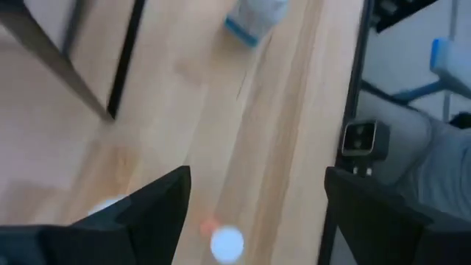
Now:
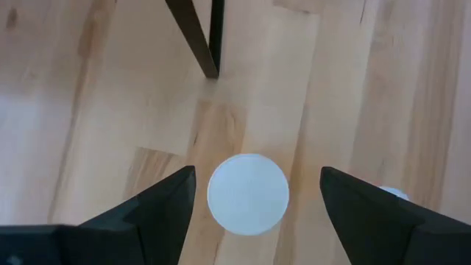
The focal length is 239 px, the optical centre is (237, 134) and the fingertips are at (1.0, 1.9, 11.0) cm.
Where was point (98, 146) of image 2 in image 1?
out of view
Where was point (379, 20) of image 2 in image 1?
[250, 97]
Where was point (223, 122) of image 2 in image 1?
[113, 163]
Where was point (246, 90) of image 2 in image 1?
[139, 136]
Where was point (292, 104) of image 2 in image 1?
[177, 151]
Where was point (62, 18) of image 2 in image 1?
out of view
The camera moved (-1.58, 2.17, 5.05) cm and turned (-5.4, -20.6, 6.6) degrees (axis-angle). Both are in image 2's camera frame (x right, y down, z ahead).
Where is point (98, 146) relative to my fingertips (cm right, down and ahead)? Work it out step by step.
In image 1: out of view, so can't triangulate
Estimated depth ≈ 19.3 cm
Right of the camera ≈ -11.4 cm
Down from the camera ≈ 1.0 cm
Offset = (right, down, depth) − fingertips = (-11.4, 1.0, 19.3) − (1.0, 1.9, 11.0) = (-12.4, -0.9, 8.3) cm
If I closed now, would that point be between the fingertips? no
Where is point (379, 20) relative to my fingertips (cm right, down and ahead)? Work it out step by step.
In image 1: (250, 97)
Lens distortion: small
Without the rotation = (250, 97) rotated by (5.4, 20.6, -6.6) degrees = (337, 62)
Shift in x = 337 − 379 = -42 px
Pixels from centre = 337 − 237 = 100 px
Depth = (focal length × move right − pixels from centre × move ahead) ÷ shift = (239 × (-1.58) − 100 × 5.05) ÷ (-42) = (-377.62 − 505) ÷ (-42) = -882.62 ÷ (-42) = 21.0 cm
Right of the camera ≈ 12.6 cm
Down from the camera ≈ -10.2 cm
Offset = (right, down, depth) − fingertips = (12.6, -10.2, 21.0) − (1.0, 1.9, 11.0) = (11.6, -12.1, 10.0) cm
If I closed now, would that point be between the fingertips? no
